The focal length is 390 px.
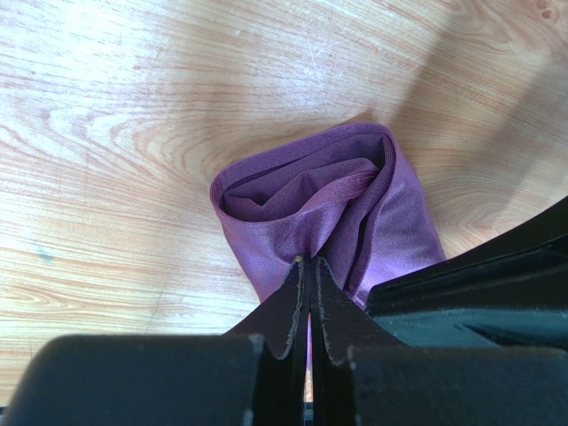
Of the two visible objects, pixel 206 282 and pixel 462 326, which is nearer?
pixel 462 326

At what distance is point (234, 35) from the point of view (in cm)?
12.9

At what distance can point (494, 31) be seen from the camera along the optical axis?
0.475ft

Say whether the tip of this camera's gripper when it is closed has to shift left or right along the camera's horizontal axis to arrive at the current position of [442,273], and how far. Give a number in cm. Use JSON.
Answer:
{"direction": "right", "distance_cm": 4.9}

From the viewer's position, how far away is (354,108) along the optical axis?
0.500ft

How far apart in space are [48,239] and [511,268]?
0.581 feet

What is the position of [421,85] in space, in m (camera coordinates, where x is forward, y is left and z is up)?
(0.152, -0.056, 0.052)

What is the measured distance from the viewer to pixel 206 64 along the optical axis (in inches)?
5.23

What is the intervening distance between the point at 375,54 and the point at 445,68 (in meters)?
0.032

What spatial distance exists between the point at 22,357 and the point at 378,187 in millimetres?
188

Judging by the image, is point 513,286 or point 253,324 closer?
point 253,324

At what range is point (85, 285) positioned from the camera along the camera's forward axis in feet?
0.579

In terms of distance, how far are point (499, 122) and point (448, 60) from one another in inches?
1.77

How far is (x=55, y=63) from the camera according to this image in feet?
0.409

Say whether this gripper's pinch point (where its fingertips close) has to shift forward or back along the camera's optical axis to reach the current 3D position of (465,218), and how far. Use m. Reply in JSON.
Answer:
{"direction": "forward", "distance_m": 0.053}

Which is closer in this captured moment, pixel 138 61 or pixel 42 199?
pixel 138 61

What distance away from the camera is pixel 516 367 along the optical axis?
30 millimetres

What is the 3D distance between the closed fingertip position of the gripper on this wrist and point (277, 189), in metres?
0.033

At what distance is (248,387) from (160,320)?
7.17 inches

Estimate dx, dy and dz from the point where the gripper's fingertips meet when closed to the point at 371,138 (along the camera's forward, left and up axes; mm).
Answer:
(4, -25, 51)

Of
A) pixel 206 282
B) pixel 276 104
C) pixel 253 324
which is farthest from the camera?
pixel 206 282

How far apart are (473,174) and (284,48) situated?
0.372 ft

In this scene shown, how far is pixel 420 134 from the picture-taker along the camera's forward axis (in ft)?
0.543

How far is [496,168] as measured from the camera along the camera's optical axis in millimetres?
186

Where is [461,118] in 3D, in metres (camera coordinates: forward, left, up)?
(0.165, -0.079, 0.042)

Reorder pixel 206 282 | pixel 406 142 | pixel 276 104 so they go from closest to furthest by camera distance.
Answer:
pixel 276 104, pixel 406 142, pixel 206 282

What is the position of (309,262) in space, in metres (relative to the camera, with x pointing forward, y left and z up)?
(0.138, -0.010, -0.018)
